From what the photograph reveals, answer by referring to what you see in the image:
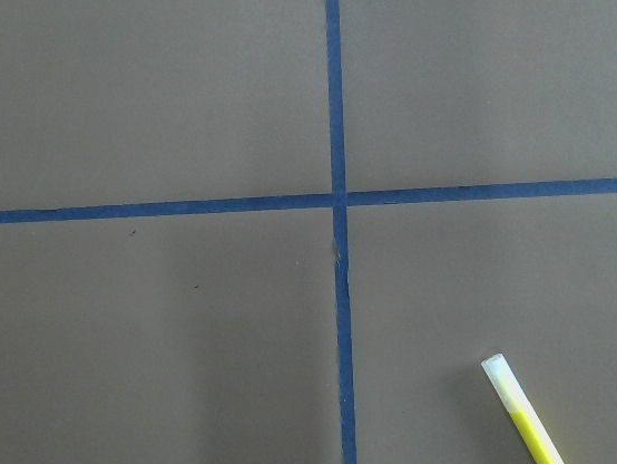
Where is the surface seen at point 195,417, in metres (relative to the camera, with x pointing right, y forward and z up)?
(-0.083, 0.380, -0.136)

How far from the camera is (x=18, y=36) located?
0.412 metres

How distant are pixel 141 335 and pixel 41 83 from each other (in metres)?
0.218

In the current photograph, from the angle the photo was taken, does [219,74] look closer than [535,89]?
No

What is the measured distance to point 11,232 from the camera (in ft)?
1.327

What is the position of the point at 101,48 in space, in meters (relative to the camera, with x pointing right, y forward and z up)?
(-0.165, 0.404, 0.146)

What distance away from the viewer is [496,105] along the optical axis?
368 millimetres

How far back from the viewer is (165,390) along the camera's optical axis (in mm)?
383

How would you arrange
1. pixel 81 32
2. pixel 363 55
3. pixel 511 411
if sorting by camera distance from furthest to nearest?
pixel 81 32
pixel 363 55
pixel 511 411

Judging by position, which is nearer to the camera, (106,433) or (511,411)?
(511,411)

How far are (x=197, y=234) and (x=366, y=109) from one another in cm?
15.7

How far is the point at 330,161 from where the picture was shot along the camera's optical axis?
0.379 m

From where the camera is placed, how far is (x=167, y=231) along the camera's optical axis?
0.390 meters

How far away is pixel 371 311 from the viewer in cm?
37.0

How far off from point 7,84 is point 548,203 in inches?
16.82

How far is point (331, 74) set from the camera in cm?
38.2

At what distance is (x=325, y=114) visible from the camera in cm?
38.1

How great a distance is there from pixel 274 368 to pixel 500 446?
163mm

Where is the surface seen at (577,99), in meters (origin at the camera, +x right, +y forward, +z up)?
(0.188, 0.362, 0.092)

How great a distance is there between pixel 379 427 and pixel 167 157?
25.2 centimetres

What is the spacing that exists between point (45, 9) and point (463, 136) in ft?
1.140

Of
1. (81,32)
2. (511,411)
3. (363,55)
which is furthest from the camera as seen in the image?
(81,32)

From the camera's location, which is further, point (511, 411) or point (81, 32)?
point (81, 32)
